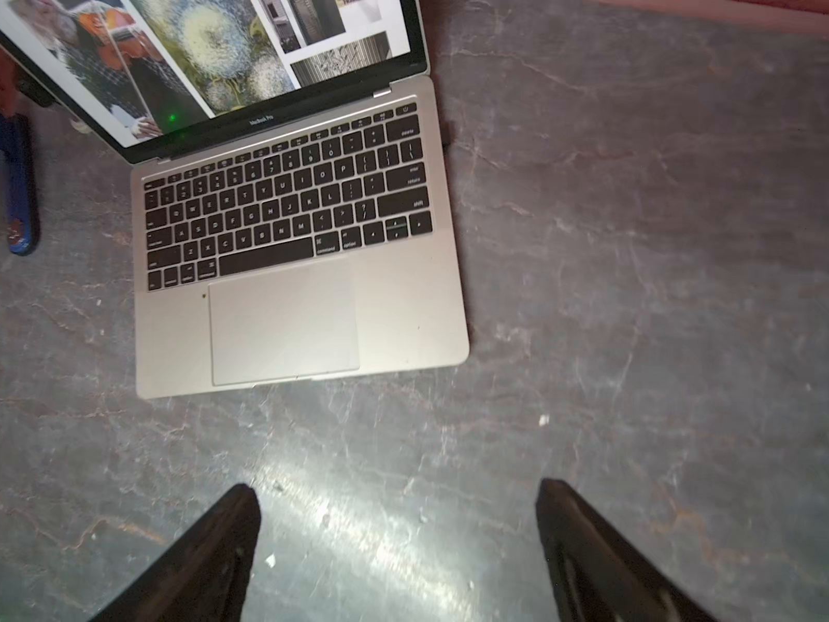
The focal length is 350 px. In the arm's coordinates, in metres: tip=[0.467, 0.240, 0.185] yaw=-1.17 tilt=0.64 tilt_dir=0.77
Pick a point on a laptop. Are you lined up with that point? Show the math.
Laptop: at (267, 109)
Spot straight below the gripper: (456, 409)
Offset right in the image ≈ -0.159 m
Offset up in the image ≈ 0.237 m
Image right, in the arm's axes = (cos(yaw), sin(yaw)) = (cos(-1.17), sin(-1.17)) = (0.390, -0.921)
Image up, in the arm's axes = (-sin(yaw), cos(yaw)) = (0.921, 0.390)
Move = offset right * image right + offset up * image up = -0.159 * (0.390, -0.921) + 0.237 * (0.921, 0.390) = (0.156, 0.239) m
Target = tip + move = (0.467, 0.240) + (0.156, 0.239) = (0.623, 0.479) m
Distance to move = sqrt(0.156^2 + 0.239^2) = 0.285 m
Lined up (within 0.02 m)? 0.285 >= 0.02, so no
